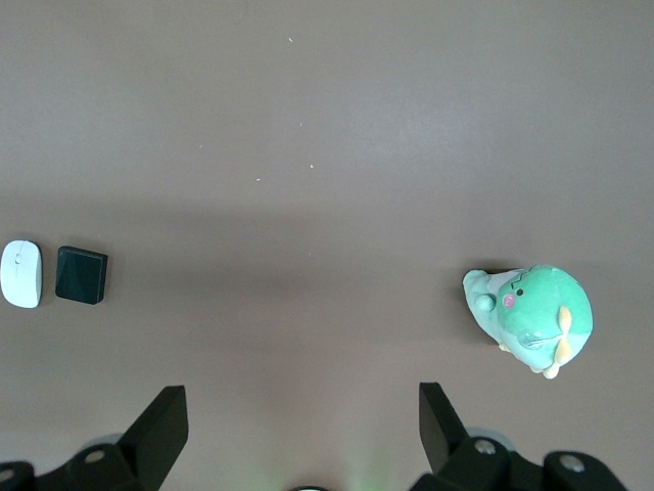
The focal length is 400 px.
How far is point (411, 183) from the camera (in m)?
0.591
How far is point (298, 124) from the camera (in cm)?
58.2
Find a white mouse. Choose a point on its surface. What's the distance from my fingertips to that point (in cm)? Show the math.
Where the fingertips would meet: at (303, 391), depth ≈ 16.4 cm
White mouse: at (21, 275), depth ≈ 62.5 cm
Ahead = object depth - fingertip depth = 62.5 - 16.4 = 46.1 cm
Right of the fingertips ≈ -48.0 cm
Down from the fingertips ≈ -1.4 cm
Straight-line distance = √(ahead² + right² + down²) = √(46.1² + (-48.0)² + (-1.4)²) = 66.6 cm
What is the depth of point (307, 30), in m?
0.555
